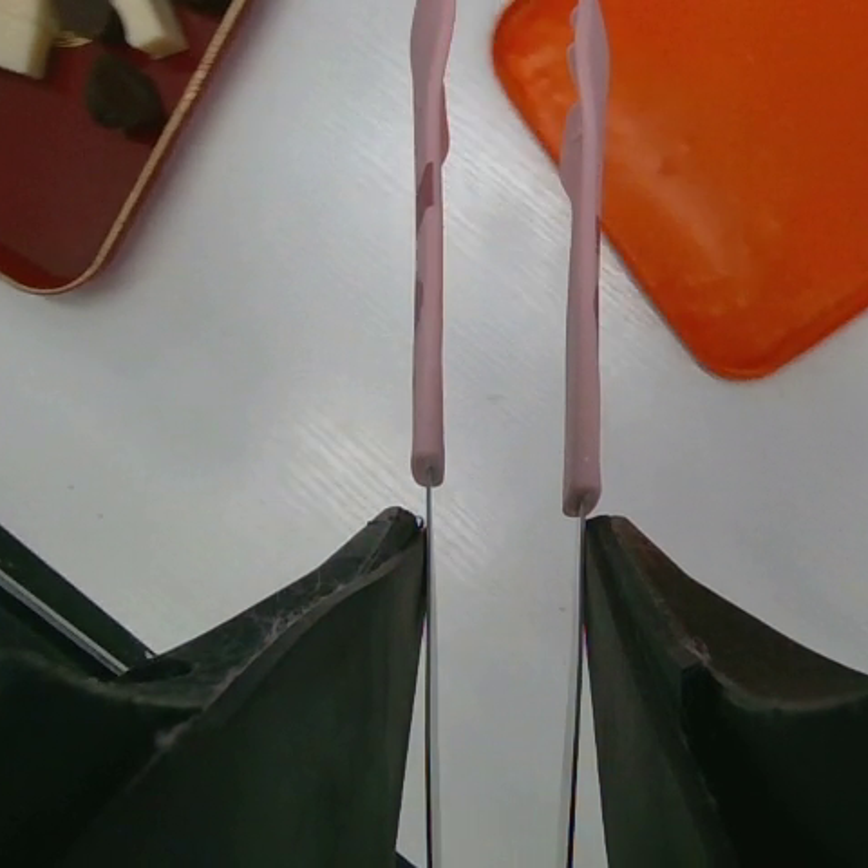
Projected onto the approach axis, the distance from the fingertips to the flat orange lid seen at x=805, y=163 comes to 20.9cm.
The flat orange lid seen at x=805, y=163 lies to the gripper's right.
